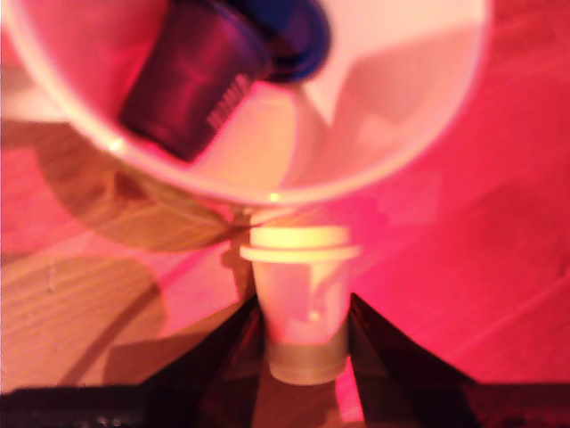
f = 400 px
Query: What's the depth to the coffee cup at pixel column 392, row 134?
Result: 0.084 m
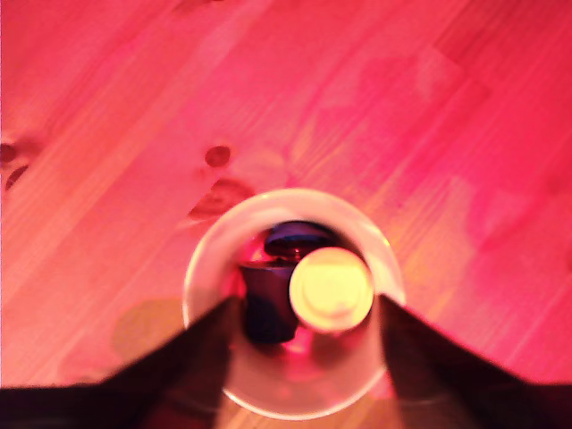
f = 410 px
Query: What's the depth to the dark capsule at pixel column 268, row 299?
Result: 0.189 m
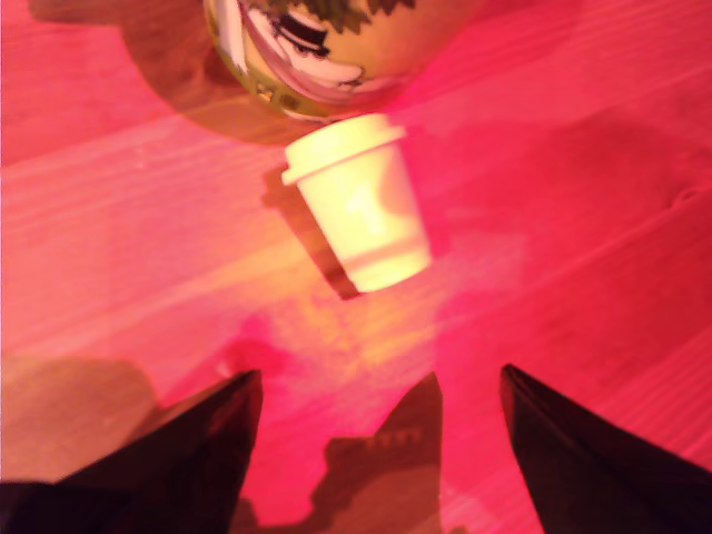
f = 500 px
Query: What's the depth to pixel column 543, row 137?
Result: 0.181 m
